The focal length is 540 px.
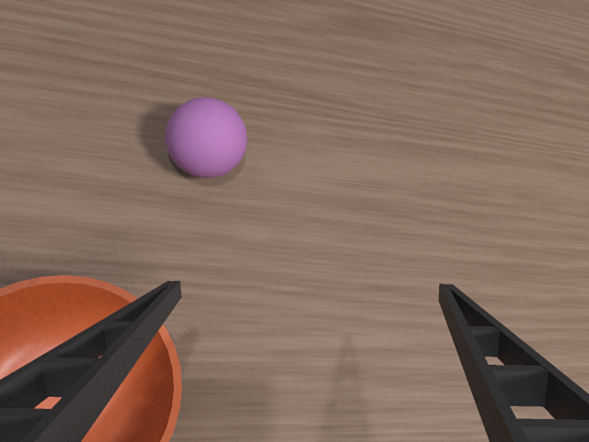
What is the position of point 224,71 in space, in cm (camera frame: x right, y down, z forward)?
(-4.1, -8.7, 31.7)

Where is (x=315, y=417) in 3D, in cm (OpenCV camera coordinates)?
(1.0, 9.2, 25.1)

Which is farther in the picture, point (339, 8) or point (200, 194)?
point (339, 8)

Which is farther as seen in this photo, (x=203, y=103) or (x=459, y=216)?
(x=459, y=216)

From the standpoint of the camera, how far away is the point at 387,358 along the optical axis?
272 millimetres

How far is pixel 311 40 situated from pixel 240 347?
20.0 centimetres

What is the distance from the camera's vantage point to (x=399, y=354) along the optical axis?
27.4cm

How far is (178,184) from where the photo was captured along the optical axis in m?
0.280

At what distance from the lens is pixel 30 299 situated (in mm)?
220

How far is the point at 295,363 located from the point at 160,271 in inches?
3.06

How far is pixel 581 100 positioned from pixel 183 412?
355 mm

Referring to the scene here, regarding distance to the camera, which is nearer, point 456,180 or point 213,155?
point 213,155

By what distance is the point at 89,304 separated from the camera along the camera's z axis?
228mm

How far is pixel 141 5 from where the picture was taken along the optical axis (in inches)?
12.59

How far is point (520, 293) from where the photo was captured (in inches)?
12.21

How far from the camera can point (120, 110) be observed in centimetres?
28.8

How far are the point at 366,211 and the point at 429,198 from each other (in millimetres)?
44
